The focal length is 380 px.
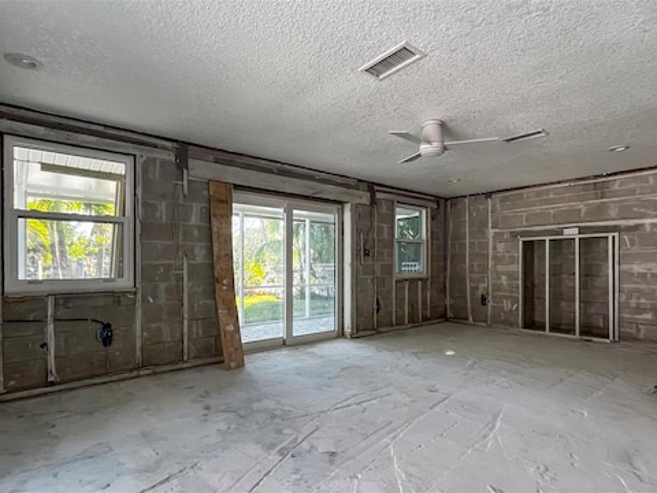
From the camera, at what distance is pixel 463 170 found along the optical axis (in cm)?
531

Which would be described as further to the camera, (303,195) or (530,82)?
(303,195)

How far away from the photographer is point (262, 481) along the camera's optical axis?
2.05 metres

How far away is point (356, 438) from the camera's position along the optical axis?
252 cm

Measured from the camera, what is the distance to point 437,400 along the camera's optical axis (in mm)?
3192

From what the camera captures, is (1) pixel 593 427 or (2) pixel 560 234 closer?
(1) pixel 593 427

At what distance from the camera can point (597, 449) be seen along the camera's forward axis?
2.35m

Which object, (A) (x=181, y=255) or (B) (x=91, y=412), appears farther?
(A) (x=181, y=255)

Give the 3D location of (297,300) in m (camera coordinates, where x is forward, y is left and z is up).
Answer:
(5.49, 0.44, -0.78)

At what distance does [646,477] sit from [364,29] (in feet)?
9.56

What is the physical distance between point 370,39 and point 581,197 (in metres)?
5.19

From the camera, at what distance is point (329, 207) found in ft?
19.1

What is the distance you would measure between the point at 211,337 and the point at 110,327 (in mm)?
1068

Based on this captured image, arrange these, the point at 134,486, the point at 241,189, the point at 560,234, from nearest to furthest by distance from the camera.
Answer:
the point at 134,486
the point at 241,189
the point at 560,234

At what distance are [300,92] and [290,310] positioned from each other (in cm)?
316

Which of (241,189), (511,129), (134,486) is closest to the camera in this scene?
(134,486)

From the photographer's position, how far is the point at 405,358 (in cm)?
457

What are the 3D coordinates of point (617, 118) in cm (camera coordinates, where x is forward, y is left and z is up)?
(338, -262, 116)

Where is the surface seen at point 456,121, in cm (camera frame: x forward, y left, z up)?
(346, -118, 115)

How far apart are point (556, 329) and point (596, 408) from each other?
3.86m

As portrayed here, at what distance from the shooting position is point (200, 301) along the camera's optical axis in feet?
14.3

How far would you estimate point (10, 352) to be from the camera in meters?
3.28

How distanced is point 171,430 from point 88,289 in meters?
1.78
